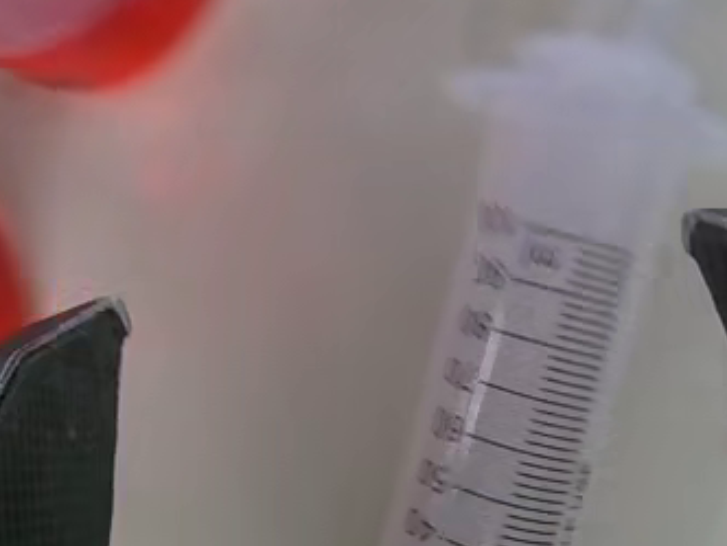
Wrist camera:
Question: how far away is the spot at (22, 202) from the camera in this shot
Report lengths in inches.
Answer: 7.0

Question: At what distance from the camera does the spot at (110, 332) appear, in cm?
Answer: 9.8

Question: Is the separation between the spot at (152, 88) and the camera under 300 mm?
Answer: yes

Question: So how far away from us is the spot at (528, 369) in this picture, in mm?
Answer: 135

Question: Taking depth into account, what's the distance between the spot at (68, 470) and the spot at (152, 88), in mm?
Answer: 111

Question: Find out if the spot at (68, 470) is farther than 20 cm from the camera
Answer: no

